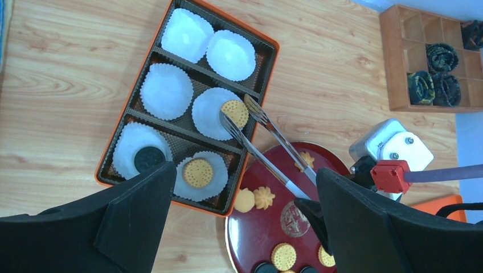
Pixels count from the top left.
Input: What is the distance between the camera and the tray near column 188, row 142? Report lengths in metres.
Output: 0.411 metres.
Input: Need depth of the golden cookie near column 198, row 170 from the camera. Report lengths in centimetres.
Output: 40.7 centimetres.
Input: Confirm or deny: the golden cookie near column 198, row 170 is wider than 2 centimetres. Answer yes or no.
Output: Yes.
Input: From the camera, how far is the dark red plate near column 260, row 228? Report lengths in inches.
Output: 17.6 inches.
